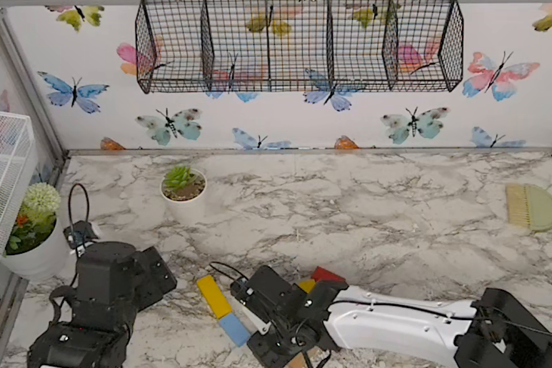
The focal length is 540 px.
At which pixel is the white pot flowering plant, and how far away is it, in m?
(36, 243), 0.959 m
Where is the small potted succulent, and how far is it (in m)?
(183, 188), 1.056 m
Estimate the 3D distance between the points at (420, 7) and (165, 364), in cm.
76.6
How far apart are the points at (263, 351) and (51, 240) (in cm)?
42.9
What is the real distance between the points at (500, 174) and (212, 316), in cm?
70.5
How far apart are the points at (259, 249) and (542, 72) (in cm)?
68.5
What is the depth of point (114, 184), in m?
1.18
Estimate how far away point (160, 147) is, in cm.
127.1
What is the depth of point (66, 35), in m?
1.03
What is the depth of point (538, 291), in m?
1.01
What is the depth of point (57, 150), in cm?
123.9
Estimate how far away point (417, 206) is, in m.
1.14
